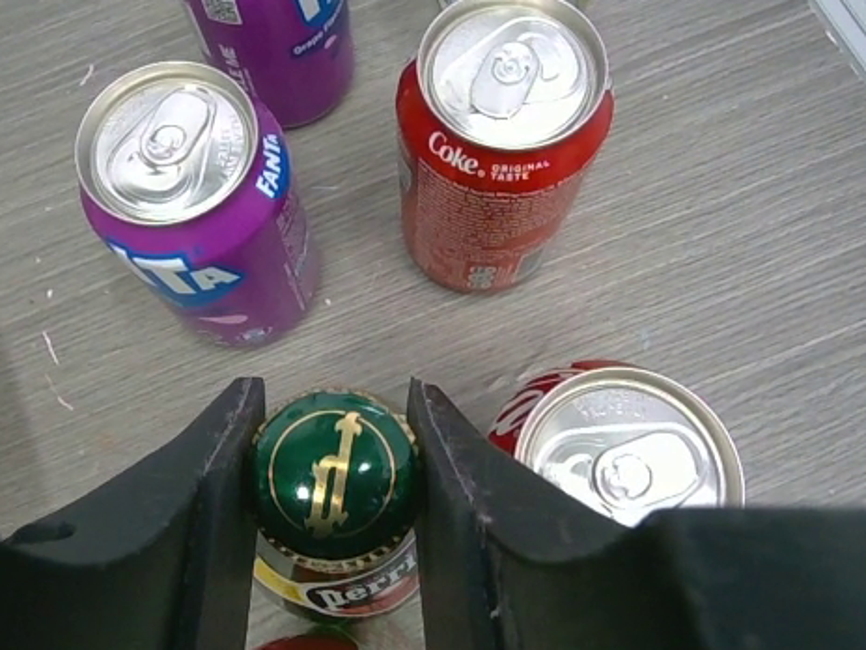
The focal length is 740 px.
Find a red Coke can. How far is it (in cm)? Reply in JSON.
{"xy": [502, 92], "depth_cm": 20.6}
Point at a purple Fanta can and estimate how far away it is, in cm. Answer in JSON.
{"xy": [183, 161], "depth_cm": 20.9}
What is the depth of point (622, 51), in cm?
33.5
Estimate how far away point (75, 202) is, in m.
0.34
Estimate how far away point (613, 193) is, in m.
0.32
